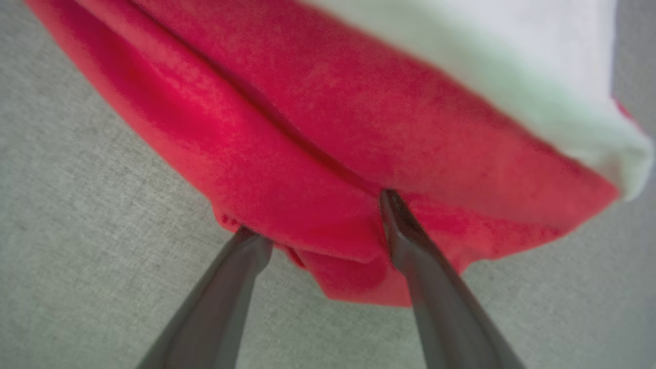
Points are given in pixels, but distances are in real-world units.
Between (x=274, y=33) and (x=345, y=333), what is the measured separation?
0.438 feet

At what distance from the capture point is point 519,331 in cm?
14.3

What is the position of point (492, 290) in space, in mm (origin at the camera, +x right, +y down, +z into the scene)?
(90, 60, 133)

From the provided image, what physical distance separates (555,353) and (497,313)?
64mm

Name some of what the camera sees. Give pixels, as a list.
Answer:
- garment (333, 154)

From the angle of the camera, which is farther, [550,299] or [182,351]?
[550,299]

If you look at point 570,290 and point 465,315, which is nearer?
point 465,315

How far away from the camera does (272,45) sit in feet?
0.276

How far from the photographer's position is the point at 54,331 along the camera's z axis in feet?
0.313

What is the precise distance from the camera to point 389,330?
0.126 metres

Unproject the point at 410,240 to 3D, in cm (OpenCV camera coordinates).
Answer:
(2.6, 1.8, 7.8)

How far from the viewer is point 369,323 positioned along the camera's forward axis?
123mm

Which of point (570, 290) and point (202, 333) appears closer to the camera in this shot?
point (202, 333)

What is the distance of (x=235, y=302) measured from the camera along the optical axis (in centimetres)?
6.6

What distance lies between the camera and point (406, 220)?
0.085 metres

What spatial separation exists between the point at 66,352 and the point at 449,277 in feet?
0.504

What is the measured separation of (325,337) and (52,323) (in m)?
0.115

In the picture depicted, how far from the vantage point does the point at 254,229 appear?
0.086 meters
